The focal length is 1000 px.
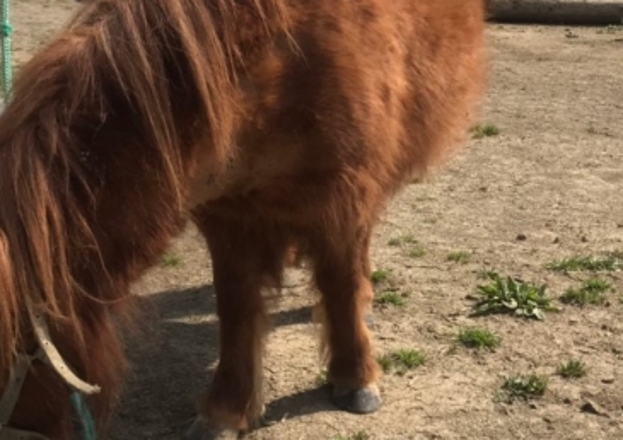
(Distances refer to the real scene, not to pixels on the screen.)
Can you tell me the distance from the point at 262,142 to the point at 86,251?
0.55 metres

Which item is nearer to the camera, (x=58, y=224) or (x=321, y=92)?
(x=58, y=224)

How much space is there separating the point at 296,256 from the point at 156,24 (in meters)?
1.06

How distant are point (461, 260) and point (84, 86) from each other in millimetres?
2342

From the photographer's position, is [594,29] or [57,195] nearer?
[57,195]

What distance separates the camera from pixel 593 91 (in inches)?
274

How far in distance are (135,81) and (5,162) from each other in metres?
0.32

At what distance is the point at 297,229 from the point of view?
108 inches

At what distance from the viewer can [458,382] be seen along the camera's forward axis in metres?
3.17

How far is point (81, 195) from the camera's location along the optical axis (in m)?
2.06

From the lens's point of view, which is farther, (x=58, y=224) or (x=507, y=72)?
(x=507, y=72)

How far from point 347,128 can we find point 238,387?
818 mm

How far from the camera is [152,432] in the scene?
2.82m

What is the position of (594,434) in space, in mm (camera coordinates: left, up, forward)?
(-794, -602, 2909)

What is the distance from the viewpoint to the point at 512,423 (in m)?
2.94

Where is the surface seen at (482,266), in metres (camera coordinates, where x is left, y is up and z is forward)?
(-0.67, -0.19, 4.05)

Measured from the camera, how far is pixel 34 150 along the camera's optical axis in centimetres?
199

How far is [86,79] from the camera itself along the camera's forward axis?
6.83ft

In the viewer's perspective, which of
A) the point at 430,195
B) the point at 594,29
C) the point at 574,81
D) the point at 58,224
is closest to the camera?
the point at 58,224

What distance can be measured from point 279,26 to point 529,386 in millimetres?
1430

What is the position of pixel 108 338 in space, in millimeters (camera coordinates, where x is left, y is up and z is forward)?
(449, -263, 2193)

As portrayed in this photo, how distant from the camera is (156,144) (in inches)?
83.7

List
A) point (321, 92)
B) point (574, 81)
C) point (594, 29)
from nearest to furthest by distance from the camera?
point (321, 92)
point (574, 81)
point (594, 29)
